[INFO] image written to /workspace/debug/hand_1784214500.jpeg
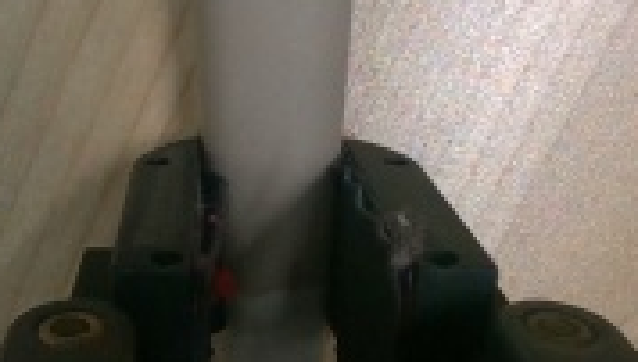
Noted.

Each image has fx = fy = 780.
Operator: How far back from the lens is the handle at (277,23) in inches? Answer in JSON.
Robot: {"answer_in": 3.1}
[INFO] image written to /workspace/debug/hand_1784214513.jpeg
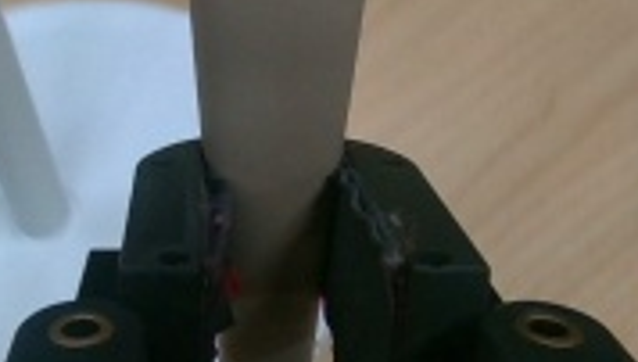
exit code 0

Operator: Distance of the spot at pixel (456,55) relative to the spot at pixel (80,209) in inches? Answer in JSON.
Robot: {"answer_in": 6.5}
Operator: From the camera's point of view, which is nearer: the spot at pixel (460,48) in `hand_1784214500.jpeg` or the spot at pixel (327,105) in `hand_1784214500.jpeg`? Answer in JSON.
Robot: {"answer": "spot at pixel (327,105) in `hand_1784214500.jpeg`"}
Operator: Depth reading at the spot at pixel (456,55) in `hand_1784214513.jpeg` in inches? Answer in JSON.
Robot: {"answer_in": 13.0}
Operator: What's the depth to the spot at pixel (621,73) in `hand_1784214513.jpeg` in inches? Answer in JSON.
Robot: {"answer_in": 12.9}
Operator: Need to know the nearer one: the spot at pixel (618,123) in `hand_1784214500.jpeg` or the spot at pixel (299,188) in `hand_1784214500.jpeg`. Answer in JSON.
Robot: {"answer": "spot at pixel (299,188) in `hand_1784214500.jpeg`"}
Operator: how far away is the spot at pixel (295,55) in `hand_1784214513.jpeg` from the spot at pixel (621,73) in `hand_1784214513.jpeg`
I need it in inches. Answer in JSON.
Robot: {"answer_in": 10.9}
